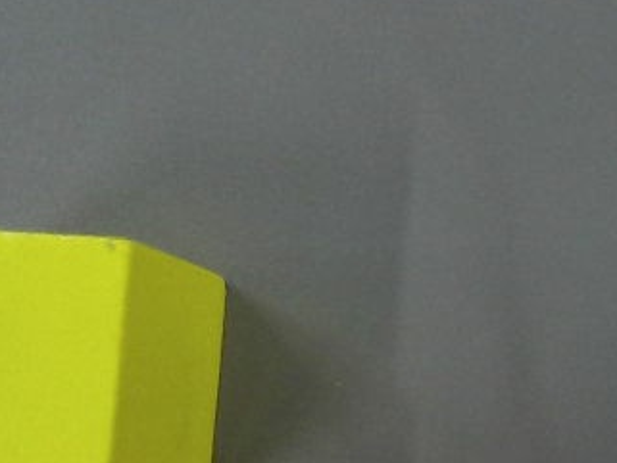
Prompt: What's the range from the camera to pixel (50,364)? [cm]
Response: 14.2

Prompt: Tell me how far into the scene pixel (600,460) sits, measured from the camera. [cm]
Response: 17.1

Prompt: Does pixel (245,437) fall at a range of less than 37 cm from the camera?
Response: yes

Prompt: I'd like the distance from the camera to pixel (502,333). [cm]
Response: 17.9

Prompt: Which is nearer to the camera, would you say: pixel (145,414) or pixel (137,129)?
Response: pixel (145,414)

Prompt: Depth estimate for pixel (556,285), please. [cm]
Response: 17.8

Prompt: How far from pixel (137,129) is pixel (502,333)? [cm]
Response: 9.0

